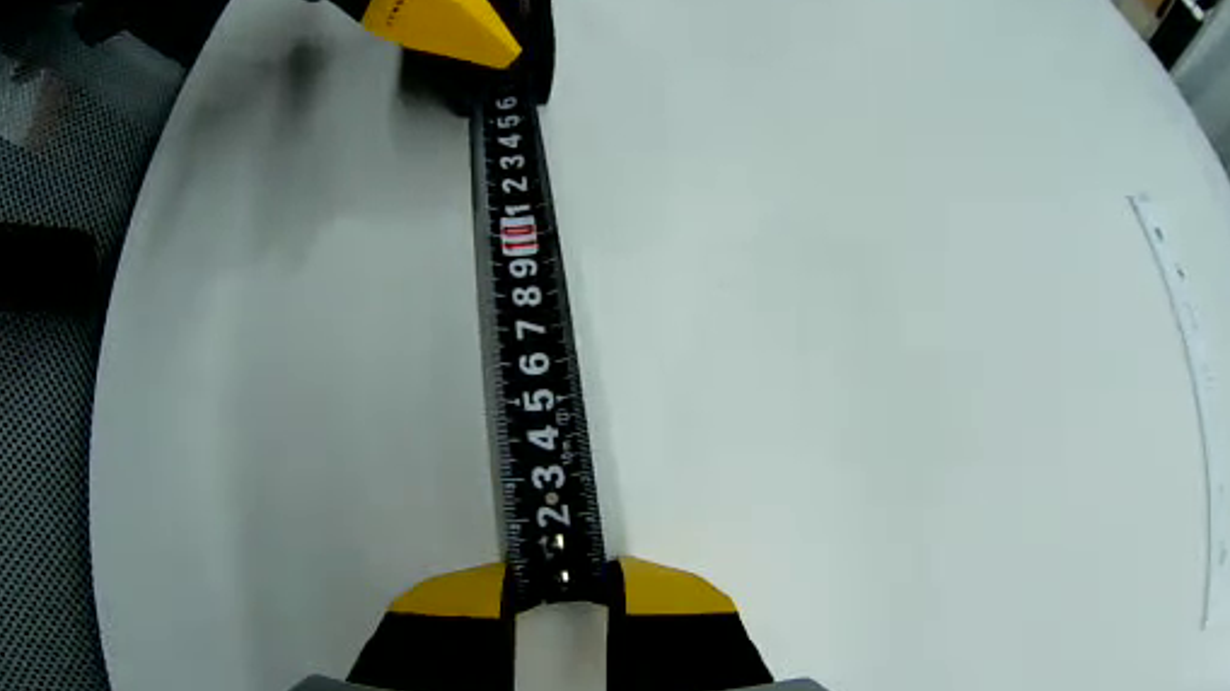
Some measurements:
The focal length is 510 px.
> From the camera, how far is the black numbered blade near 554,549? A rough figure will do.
0.11m
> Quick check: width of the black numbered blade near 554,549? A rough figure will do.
0.02m
